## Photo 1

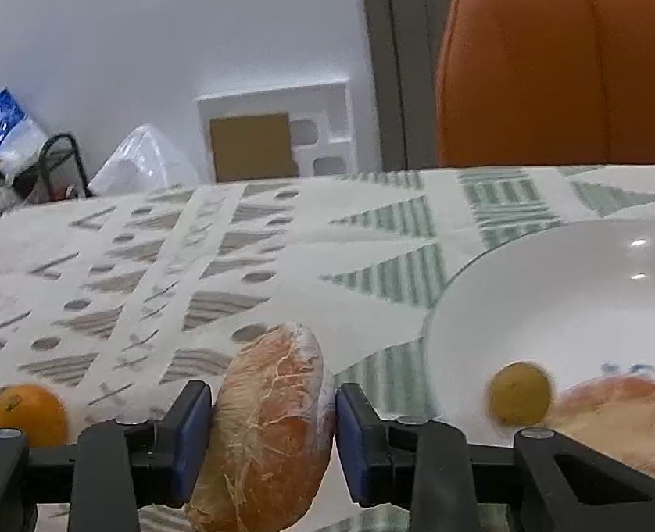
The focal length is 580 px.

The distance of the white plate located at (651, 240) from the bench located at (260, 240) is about 25.4 cm.
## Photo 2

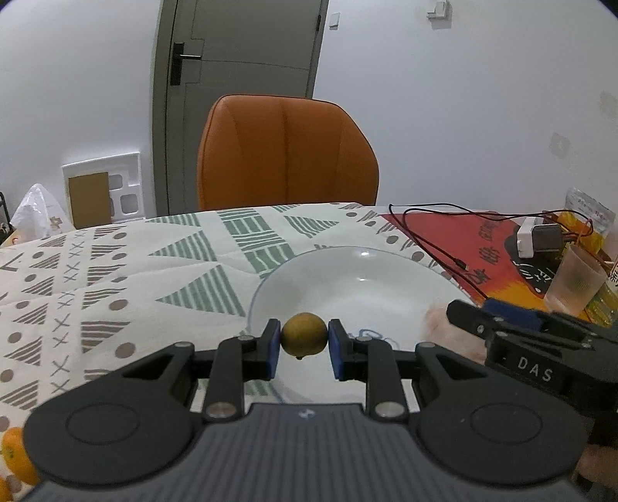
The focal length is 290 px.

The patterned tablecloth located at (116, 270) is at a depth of 25.4 cm.
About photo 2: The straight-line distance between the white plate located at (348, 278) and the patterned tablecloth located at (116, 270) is 24.1 cm.
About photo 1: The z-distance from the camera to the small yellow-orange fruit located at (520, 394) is 21.7 cm.
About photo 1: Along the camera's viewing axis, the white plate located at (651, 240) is 28.1 cm out.
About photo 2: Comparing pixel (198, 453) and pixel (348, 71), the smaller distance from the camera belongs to pixel (198, 453).
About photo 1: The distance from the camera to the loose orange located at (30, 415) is 22.9 cm.
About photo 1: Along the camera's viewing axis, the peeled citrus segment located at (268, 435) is 11.4 cm out.
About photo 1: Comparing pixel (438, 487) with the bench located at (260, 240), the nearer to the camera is pixel (438, 487).
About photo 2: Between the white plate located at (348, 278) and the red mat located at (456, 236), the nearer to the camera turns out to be the white plate.
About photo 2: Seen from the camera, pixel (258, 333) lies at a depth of 18.6 cm.
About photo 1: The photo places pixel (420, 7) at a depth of 148.9 cm.
